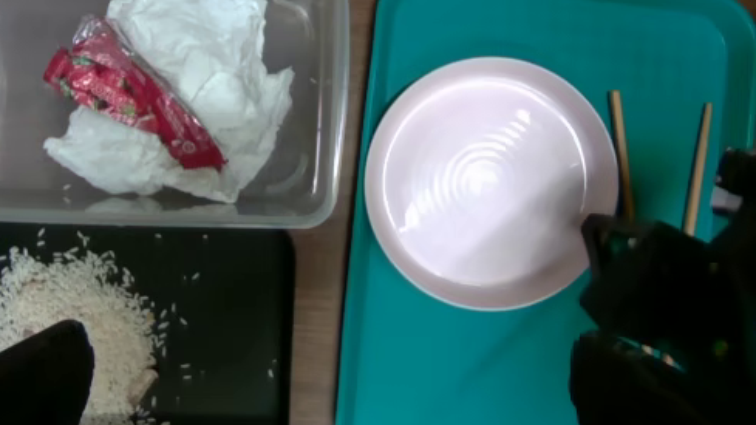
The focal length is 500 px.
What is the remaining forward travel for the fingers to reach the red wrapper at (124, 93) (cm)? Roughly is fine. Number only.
27
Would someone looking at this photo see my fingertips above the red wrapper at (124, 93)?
no
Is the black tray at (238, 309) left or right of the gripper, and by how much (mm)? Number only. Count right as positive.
-73
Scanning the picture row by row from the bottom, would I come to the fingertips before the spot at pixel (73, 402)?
no
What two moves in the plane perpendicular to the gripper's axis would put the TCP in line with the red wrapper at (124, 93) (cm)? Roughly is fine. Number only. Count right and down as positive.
(-15, 3)
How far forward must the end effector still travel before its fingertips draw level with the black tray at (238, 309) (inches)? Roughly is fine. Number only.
9
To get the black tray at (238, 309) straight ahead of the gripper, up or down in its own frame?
down
